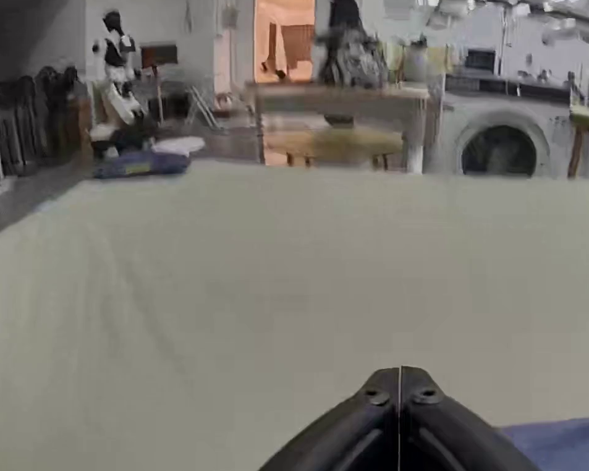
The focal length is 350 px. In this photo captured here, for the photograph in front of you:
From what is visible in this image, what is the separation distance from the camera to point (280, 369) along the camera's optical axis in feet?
1.15

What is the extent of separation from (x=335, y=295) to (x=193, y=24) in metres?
6.30

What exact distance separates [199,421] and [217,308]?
0.534ft

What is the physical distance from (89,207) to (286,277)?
0.53 m

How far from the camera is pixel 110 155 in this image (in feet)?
11.02

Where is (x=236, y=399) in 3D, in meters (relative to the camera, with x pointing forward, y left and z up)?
(0.321, 0.063, -0.156)

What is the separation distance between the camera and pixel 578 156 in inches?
48.43

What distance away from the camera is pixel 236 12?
5690mm

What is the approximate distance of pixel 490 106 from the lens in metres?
1.19

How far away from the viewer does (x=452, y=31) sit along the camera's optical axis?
6521 millimetres

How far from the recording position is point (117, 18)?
2.94 meters

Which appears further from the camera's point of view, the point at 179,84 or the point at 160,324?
the point at 179,84

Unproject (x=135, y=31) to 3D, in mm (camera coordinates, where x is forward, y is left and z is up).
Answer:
(4558, 2635, 2961)

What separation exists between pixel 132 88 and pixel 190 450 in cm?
393.3

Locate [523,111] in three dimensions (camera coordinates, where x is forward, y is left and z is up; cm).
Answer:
(115.7, -91.3, 51.5)

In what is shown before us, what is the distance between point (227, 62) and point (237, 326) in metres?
6.44

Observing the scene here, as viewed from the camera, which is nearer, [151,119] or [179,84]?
[151,119]

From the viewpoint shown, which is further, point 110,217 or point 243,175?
point 243,175

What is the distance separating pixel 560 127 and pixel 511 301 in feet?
4.05

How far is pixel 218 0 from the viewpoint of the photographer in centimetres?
513.0

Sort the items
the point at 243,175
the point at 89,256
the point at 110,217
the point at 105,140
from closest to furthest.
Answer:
the point at 89,256 < the point at 110,217 < the point at 243,175 < the point at 105,140

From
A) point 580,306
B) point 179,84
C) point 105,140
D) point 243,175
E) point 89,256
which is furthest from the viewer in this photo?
point 179,84

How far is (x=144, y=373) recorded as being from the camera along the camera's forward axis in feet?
1.14
